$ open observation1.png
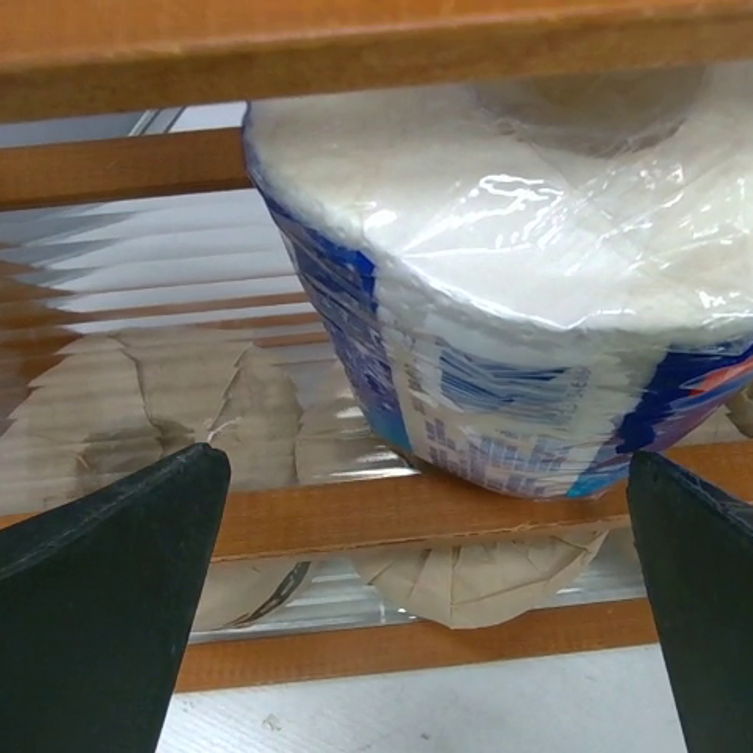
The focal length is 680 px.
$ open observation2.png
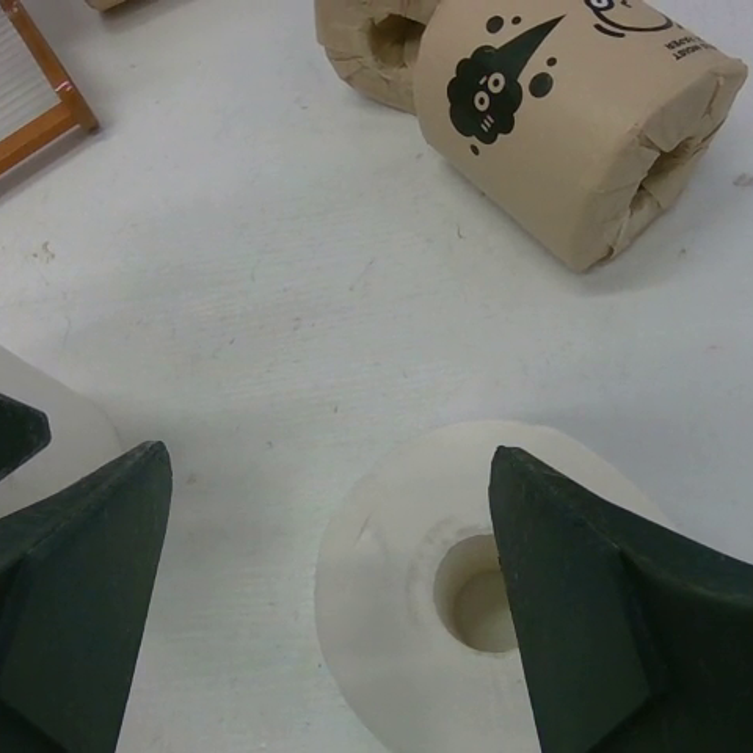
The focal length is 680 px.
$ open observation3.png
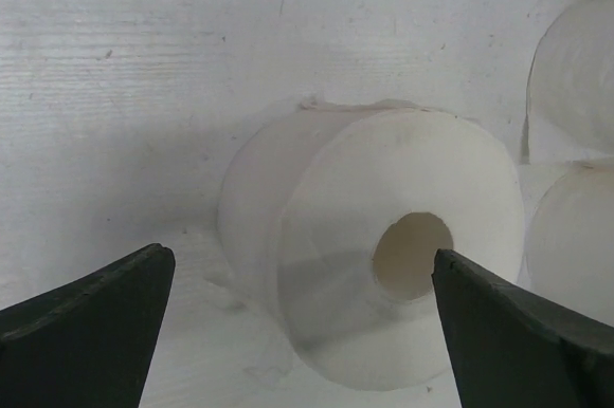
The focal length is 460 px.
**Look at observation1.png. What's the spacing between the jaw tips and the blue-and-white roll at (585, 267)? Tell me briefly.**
It's 0.071 m.

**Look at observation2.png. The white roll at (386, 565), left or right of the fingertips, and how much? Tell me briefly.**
0.017 m right, more or less.

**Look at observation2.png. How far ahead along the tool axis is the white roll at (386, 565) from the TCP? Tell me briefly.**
Something like 0.009 m.

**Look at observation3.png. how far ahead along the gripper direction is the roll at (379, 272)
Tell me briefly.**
0.007 m more.

